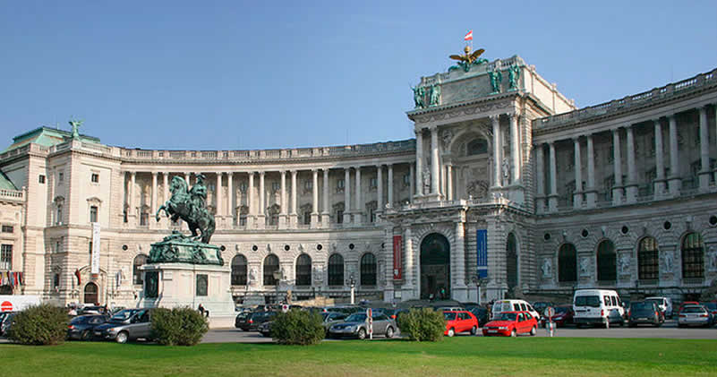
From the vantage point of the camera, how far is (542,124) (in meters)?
77.8

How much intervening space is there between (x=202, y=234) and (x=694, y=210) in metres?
42.2

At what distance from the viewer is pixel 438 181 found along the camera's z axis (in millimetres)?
79250

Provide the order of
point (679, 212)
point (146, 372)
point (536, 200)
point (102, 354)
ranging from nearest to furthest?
point (146, 372)
point (102, 354)
point (679, 212)
point (536, 200)

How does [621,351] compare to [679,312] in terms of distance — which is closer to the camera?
[621,351]

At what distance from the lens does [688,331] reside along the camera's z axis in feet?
137

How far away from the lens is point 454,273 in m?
71.2

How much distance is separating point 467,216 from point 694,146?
21596 mm

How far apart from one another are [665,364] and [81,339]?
26511 millimetres

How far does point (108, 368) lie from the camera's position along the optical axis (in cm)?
2186

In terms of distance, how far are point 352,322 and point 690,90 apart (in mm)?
42826

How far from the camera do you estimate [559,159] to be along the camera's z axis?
257 feet

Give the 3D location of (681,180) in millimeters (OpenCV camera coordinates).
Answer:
(29123, -726, 65875)

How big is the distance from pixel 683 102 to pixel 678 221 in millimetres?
10768

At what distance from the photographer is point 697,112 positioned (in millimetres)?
65375

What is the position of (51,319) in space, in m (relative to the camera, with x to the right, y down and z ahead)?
(-12.35, 5.26, 29.41)

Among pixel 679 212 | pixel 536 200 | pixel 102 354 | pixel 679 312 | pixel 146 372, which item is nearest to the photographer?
pixel 146 372

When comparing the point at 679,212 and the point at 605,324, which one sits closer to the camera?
the point at 605,324

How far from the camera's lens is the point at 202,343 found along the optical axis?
32.2 m

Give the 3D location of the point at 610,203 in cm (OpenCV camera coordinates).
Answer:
(2474, 149, 7162)

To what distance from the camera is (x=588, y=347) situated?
29.5 m

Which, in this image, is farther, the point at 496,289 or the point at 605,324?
the point at 496,289

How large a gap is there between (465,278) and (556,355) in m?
44.7
